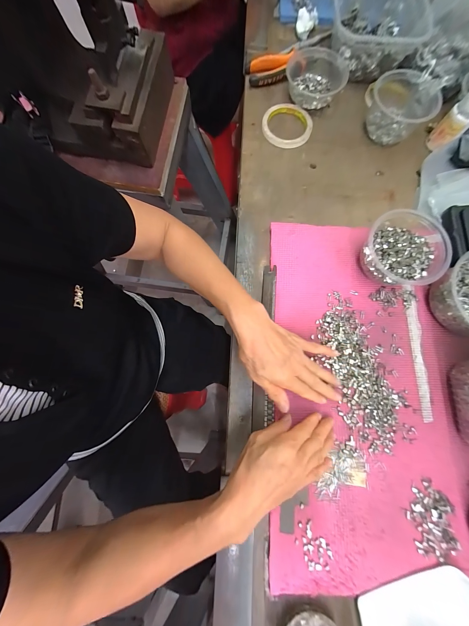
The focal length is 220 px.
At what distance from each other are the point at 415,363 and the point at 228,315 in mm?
303

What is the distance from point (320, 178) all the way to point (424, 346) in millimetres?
346

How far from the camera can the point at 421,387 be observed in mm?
331

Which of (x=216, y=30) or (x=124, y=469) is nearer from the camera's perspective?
(x=124, y=469)

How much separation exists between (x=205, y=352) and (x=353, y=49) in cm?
67.7

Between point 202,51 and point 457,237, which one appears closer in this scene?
point 457,237

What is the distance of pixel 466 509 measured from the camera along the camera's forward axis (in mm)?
298

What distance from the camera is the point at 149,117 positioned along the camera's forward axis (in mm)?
523

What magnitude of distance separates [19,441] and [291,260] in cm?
39.0

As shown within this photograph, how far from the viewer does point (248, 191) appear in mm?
406

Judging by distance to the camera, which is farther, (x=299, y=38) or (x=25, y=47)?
(x=299, y=38)

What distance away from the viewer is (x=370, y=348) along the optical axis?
33.9cm

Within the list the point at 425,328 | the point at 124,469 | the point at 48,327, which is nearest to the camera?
the point at 48,327

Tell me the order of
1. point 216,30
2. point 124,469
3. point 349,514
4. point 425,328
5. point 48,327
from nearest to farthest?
point 48,327, point 349,514, point 425,328, point 124,469, point 216,30

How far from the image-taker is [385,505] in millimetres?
299

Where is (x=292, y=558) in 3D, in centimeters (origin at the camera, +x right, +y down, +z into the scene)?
(7.6, 32.0, 28.5)

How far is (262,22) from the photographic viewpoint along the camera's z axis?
0.515m

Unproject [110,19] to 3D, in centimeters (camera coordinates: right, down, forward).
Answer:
(-18.5, -44.0, 32.7)

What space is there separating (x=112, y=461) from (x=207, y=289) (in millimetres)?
442

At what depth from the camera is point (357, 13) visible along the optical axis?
43.7 cm

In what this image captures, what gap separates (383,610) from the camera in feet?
0.917

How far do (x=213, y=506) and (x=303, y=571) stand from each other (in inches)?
7.05

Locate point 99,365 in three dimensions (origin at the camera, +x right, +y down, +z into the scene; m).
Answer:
(-0.175, 0.068, 0.282)
